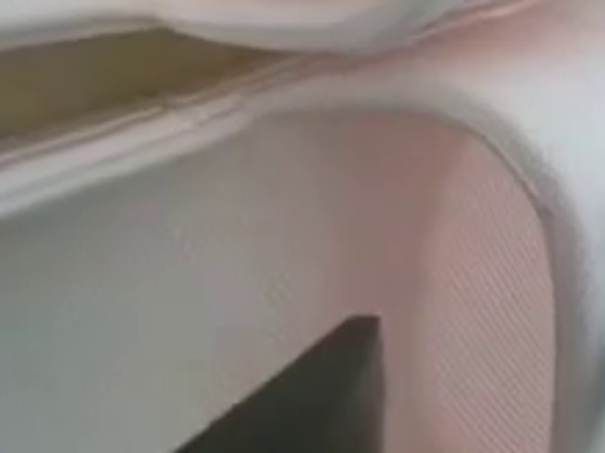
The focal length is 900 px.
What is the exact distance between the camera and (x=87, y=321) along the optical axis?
13.5cm

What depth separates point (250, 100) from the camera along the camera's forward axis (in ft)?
0.397

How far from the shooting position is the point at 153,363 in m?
0.143

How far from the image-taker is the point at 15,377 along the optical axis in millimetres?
132

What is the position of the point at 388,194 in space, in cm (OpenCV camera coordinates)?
(1.4, -0.5, 14.0)

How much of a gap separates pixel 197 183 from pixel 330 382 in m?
0.056

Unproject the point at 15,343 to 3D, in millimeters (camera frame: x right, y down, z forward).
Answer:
(-39, 16, 131)

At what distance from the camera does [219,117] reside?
12.1cm

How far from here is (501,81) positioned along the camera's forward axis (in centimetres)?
10.3

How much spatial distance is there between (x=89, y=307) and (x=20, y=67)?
0.115 ft

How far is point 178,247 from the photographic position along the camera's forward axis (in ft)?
0.448

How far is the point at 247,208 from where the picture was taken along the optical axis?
13.8 cm

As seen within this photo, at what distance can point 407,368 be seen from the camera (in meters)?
0.147

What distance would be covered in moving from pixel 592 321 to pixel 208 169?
6.0 cm

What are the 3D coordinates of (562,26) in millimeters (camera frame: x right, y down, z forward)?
(35, -27, 117)
